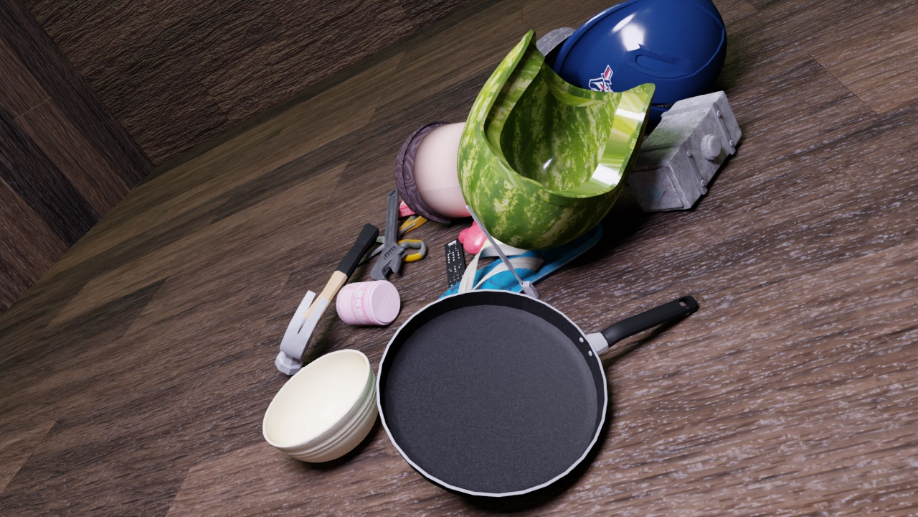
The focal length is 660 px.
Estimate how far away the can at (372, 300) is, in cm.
99.9
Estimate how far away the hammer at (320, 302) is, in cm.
108.1
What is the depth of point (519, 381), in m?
0.657
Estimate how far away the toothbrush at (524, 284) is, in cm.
80.6
